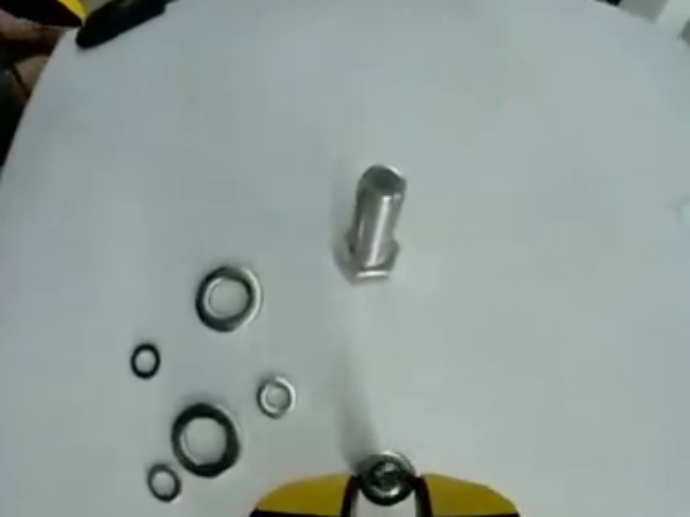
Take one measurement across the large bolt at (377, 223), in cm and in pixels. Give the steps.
Physical size ~ 2.0 cm
Edge pixels: (350, 219), (396, 226)
Size in pixels = sqrt((396 - 350)**2 + (226 - 219)**2) = 47 px
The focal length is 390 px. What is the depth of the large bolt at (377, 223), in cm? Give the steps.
Depth = focal length * physical size / size in pixels = 390 * 2.0 / 47 = 16.6 cm
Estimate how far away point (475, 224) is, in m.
0.225
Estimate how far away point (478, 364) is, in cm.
19.3
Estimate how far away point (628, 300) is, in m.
0.221
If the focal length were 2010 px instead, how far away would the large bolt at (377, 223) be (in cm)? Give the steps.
Depth = focal length * physical size / size in pixels = 2010 * 2.0 / 47 = 85.5 cm
